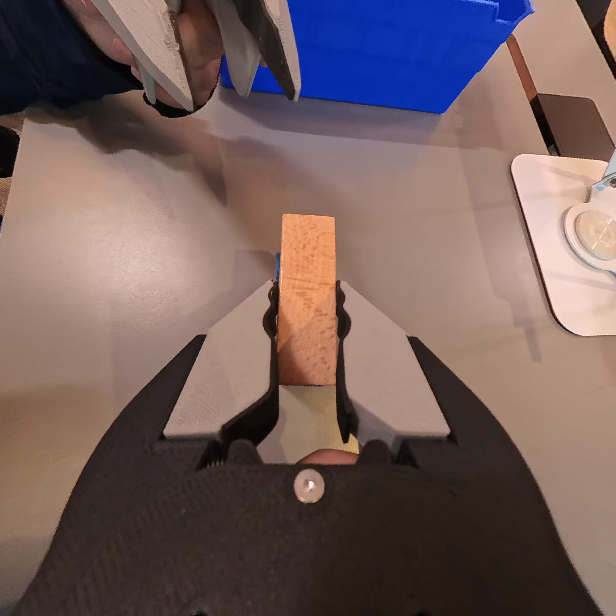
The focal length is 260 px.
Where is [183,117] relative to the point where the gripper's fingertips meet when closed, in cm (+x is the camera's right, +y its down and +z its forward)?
(-12.7, -18.1, 11.3)

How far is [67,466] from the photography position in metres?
0.18

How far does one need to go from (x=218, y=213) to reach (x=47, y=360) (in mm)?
176

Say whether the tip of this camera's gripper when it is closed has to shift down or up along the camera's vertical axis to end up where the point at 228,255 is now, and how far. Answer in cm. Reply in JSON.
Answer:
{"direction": "up", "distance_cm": 3.3}

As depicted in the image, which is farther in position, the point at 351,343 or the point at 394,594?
the point at 351,343

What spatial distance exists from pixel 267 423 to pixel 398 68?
1.158 ft

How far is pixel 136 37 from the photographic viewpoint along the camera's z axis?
0.09m

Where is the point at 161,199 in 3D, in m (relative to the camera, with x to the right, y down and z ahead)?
(-0.136, -0.100, 0.239)

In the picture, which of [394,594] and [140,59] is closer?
[394,594]

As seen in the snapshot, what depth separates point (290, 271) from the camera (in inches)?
5.26

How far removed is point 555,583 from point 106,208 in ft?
1.04

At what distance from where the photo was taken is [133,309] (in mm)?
211

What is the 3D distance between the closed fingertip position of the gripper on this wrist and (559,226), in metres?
0.34

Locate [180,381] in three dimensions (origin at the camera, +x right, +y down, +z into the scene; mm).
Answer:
(-37, 22, 75)

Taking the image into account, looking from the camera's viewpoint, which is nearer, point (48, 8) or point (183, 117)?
point (48, 8)

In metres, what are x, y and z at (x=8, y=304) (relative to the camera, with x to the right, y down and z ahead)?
(-0.230, -0.002, 0.199)

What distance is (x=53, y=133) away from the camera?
0.24 metres

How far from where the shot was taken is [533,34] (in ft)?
1.30

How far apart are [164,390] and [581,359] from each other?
0.37 m

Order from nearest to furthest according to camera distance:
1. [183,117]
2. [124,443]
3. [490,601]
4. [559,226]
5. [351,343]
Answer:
[490,601] < [124,443] < [351,343] < [183,117] < [559,226]

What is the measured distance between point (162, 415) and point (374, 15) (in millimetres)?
330

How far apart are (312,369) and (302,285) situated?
1.66 inches

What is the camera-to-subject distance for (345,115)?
0.983ft

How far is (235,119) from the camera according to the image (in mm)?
275

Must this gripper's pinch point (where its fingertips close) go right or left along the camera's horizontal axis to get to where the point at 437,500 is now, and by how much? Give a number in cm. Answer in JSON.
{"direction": "right", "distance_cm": 2.4}

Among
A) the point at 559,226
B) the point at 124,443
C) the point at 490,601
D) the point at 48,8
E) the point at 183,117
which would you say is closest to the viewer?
the point at 490,601

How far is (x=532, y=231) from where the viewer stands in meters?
0.29
